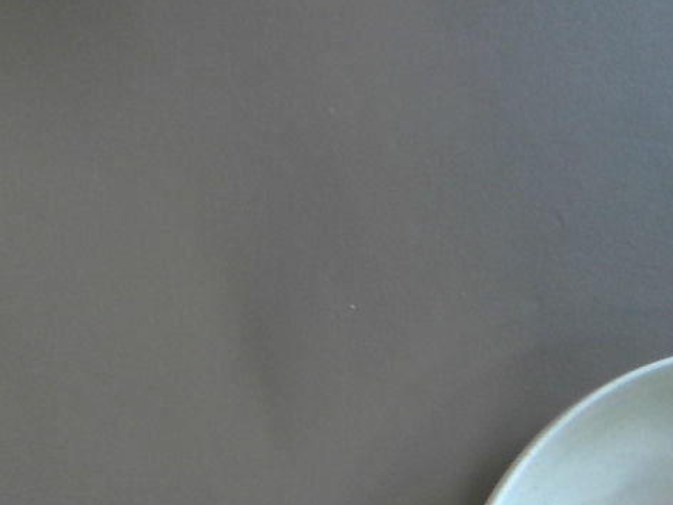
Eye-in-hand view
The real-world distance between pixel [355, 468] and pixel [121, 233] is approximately 12 cm.
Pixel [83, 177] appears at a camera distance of 24 cm.
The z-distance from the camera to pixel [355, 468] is 23 cm.
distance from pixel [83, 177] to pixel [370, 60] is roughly 11 cm
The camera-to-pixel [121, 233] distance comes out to 23 cm.
